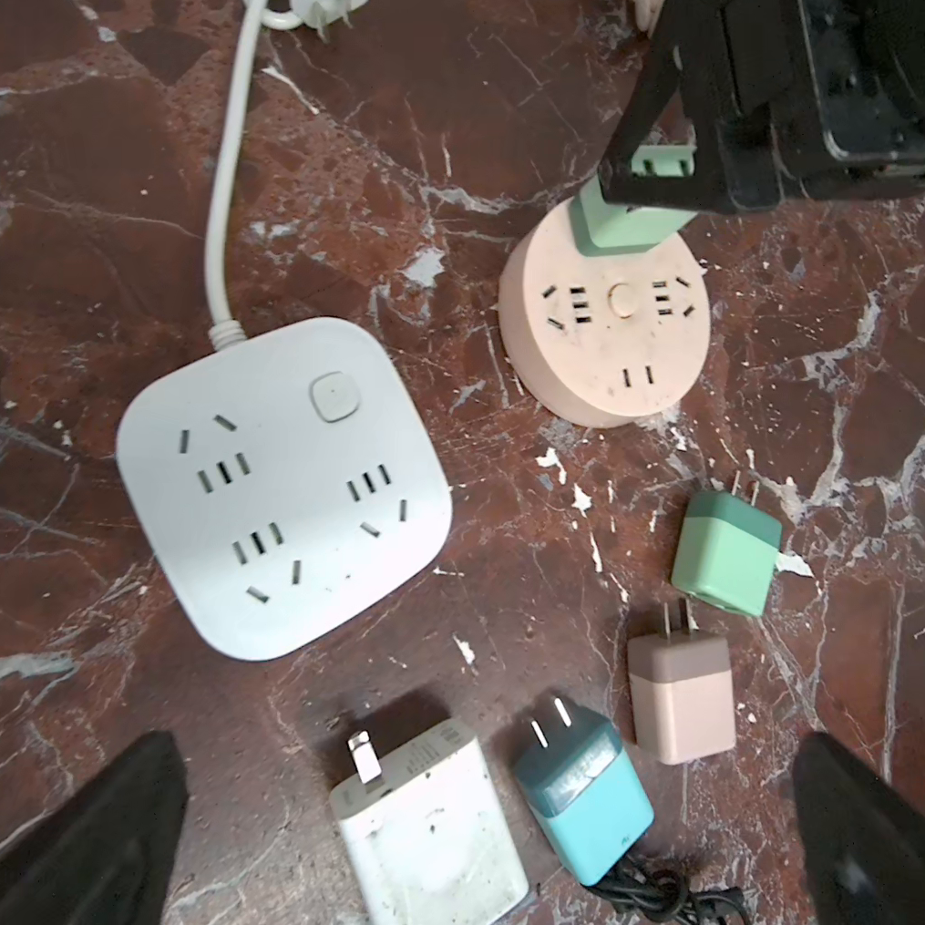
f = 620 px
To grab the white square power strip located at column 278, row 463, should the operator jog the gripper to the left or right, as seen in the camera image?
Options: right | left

left

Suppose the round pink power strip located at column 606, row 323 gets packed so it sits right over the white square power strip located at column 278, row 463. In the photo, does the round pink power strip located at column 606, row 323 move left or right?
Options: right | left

left

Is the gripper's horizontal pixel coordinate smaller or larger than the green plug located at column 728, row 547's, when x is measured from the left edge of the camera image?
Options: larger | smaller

smaller

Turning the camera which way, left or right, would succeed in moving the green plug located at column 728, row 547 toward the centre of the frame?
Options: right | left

right

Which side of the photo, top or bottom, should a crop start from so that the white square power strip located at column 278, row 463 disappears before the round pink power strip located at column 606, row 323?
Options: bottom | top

bottom

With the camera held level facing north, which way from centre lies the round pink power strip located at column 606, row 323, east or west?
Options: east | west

east

